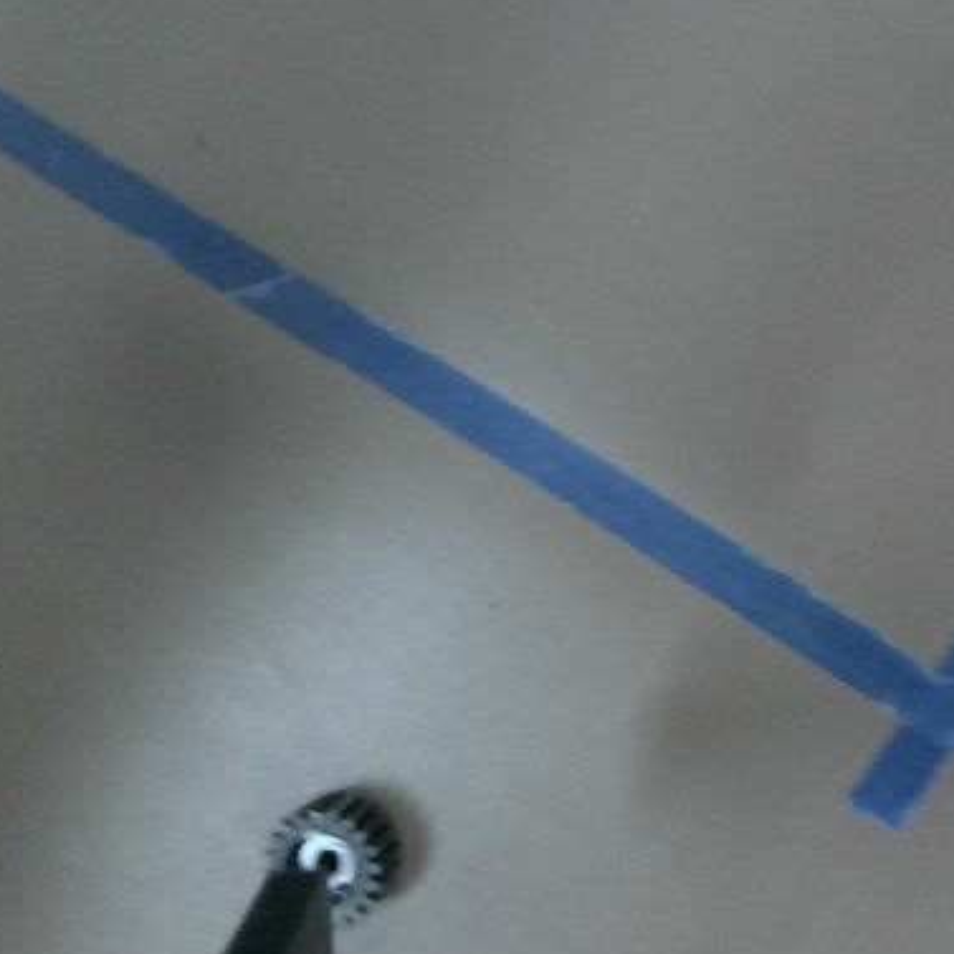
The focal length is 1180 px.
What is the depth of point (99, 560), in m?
0.216
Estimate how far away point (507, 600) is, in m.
0.204
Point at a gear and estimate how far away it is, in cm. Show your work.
Pixel: (345, 838)
Edges: (300, 810), (384, 894)
Size in pixels = sqrt((384 - 300)^2 + (894 - 810)^2) = 119 px
True size: about 2.1 cm
Depth = focal length * true size / size in pixels = 1180 * 2.1 / 119 = 20.8 cm
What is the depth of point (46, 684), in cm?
21.8
